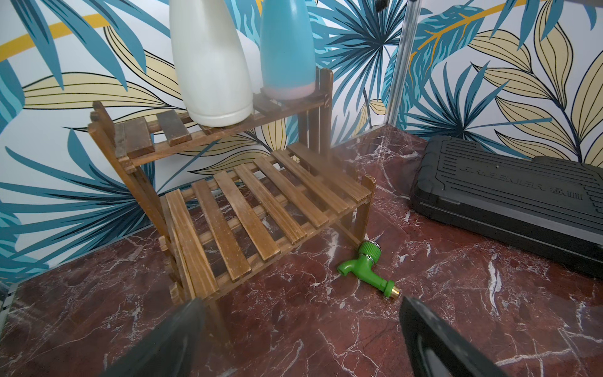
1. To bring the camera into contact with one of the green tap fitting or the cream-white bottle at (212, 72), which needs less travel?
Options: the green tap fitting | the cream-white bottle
the cream-white bottle
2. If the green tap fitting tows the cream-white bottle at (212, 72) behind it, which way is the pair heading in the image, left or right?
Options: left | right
right
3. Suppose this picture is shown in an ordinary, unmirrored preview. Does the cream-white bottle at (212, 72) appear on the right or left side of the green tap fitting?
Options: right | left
left
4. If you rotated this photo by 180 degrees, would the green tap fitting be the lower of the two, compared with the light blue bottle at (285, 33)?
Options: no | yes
no
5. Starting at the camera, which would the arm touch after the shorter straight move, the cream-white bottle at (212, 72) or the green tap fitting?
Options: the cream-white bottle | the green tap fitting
the cream-white bottle
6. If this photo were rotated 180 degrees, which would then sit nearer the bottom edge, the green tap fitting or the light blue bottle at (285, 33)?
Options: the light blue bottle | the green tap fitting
the light blue bottle
